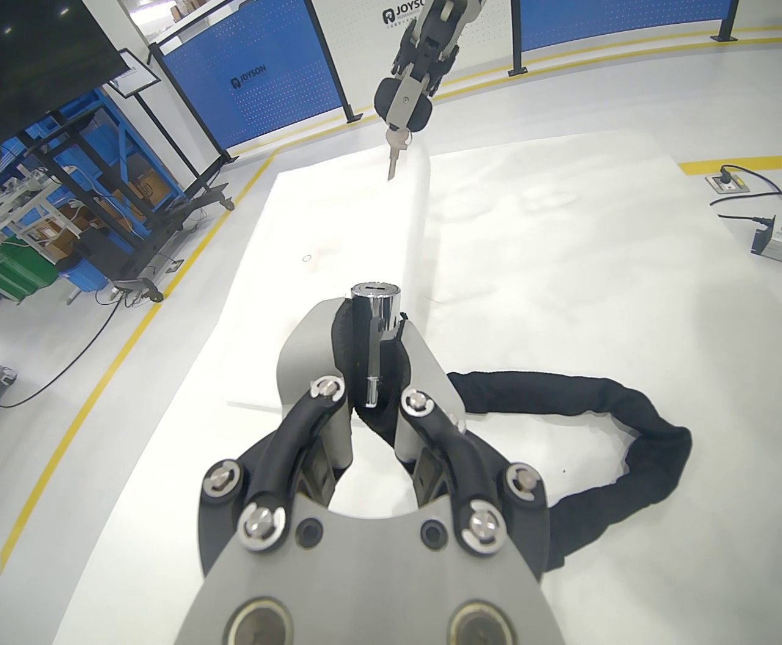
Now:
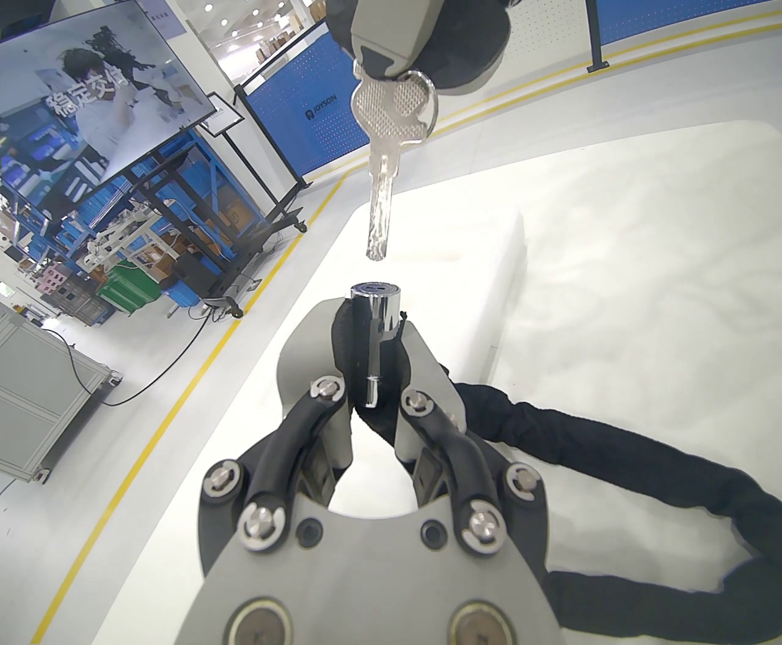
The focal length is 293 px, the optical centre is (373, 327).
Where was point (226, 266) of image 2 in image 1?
[139, 244]
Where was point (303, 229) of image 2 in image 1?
[230, 207]
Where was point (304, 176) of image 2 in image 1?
[228, 149]
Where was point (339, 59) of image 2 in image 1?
[266, 30]
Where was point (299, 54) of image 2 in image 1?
[223, 19]
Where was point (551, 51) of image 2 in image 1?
[478, 51]
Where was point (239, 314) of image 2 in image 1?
[159, 297]
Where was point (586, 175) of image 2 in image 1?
[507, 168]
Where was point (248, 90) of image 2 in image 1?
[165, 50]
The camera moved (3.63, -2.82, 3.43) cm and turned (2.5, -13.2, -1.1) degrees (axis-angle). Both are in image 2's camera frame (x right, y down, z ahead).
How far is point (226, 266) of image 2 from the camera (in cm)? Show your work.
Same point in image 1: (139, 244)
Lens distortion: too large to triangulate
Depth: about 225.3 cm
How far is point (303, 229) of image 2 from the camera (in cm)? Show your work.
Same point in image 1: (230, 207)
Lens distortion: small
With the camera's turn undone = (230, 207) rotated by (-2.5, 13.2, 1.1) degrees = (310, 228)
Shift in x = 310 - 303 = 7 px, too small to triangulate
Depth: about 245.6 cm
